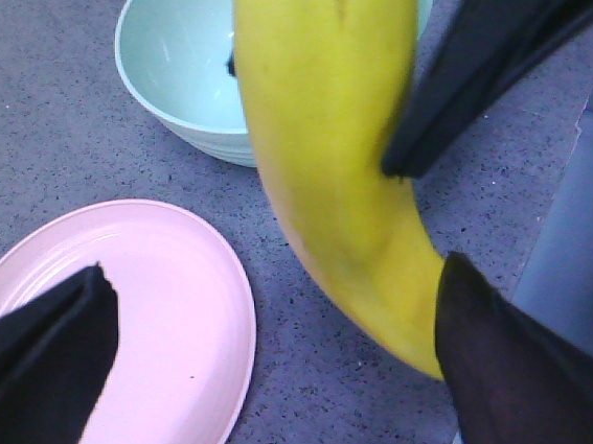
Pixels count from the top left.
Along the camera's viewing axis, the point at (299, 145) is 0.10 meters out.
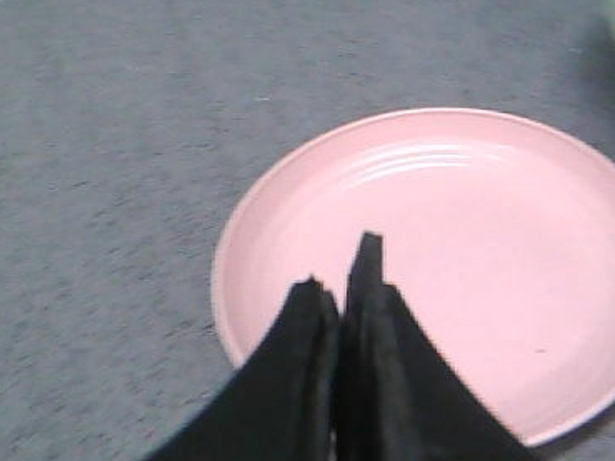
Along the camera's viewing axis, the point at (310, 4) is 0.58 meters out.
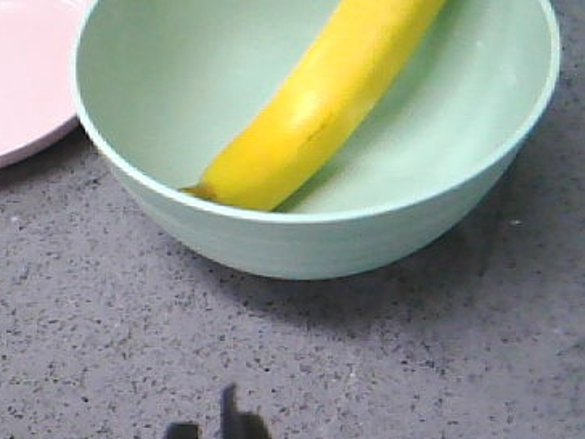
Along the camera's viewing axis, the point at (489, 290) is 0.37 meters out.
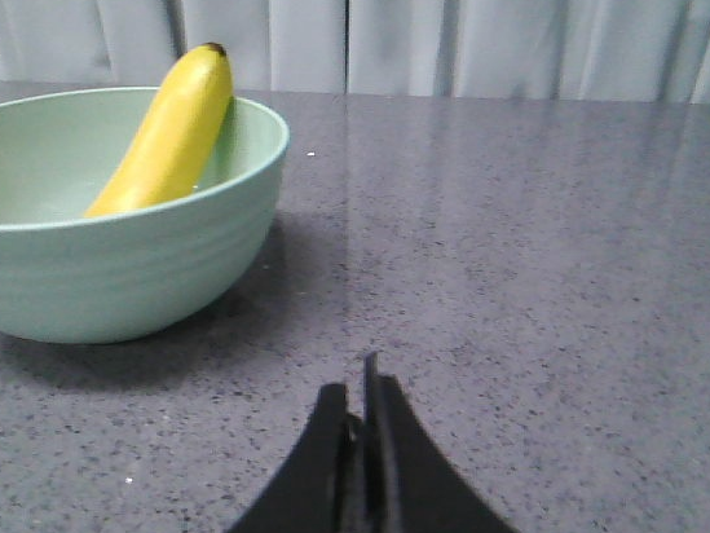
Along the camera's viewing axis, the point at (512, 302) is 0.37 meters out.
